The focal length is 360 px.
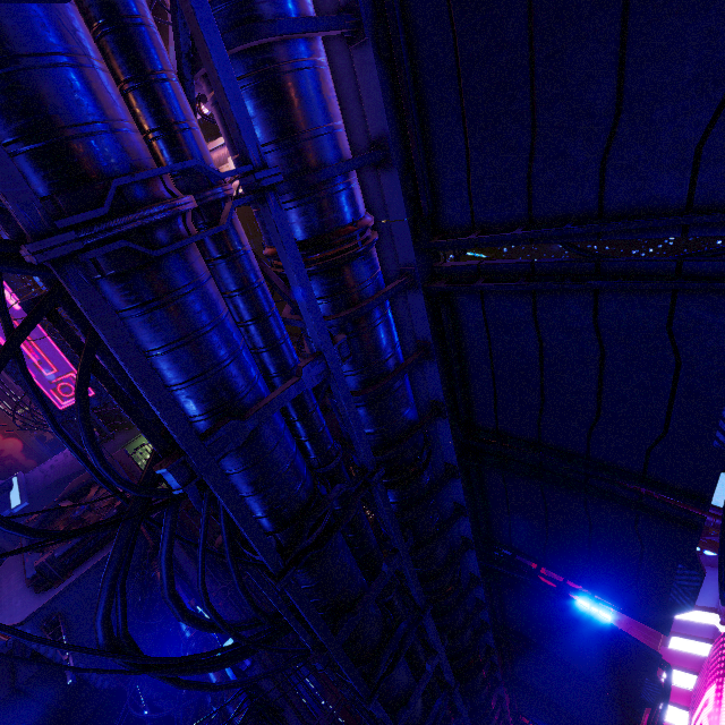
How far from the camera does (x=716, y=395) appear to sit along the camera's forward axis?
4.77 meters

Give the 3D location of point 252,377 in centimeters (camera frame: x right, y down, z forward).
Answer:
(-149, 21, 489)

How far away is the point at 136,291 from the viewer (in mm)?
3734

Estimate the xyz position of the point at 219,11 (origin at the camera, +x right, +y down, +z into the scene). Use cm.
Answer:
(-159, -390, 403)

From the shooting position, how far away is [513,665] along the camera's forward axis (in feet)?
47.4

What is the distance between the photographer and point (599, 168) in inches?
171

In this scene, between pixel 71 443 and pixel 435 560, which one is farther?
pixel 435 560

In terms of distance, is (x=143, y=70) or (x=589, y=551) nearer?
(x=143, y=70)

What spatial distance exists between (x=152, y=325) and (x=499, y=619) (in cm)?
1430

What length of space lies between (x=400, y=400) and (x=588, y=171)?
14.9 ft

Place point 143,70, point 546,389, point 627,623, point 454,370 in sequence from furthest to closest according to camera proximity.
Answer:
point 627,623 > point 454,370 > point 546,389 > point 143,70

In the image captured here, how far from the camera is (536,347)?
6.19m

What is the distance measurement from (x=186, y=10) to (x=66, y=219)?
7.61ft

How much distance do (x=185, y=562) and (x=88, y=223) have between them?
45.2ft

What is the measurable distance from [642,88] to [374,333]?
171 inches

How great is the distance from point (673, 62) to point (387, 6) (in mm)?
3288

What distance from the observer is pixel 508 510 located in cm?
920

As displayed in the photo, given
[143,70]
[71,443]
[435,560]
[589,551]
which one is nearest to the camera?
[143,70]

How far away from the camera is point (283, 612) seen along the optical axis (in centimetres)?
666

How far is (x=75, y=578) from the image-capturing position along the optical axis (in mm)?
13477

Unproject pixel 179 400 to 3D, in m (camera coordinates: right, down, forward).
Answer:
(-2.21, 0.46, 4.39)

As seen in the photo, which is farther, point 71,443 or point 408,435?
point 408,435

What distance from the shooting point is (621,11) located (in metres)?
3.57
